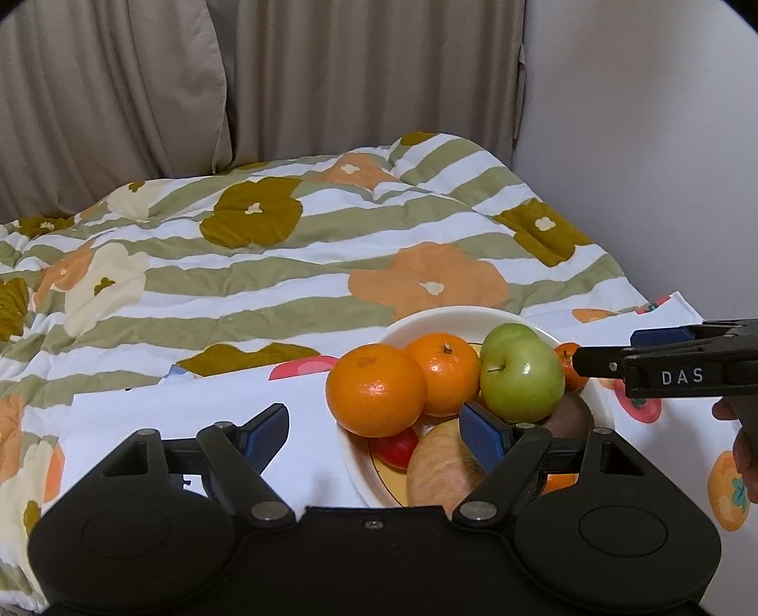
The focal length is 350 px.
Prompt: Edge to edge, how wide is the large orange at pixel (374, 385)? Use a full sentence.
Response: The estimated width of the large orange at pixel (374, 385) is 5.9 centimeters.

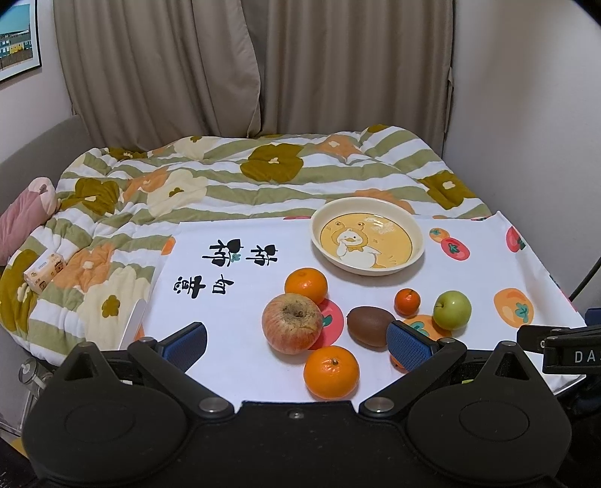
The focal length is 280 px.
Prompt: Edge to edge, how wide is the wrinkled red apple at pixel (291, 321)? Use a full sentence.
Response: The estimated width of the wrinkled red apple at pixel (291, 321) is 7.0 centimeters.

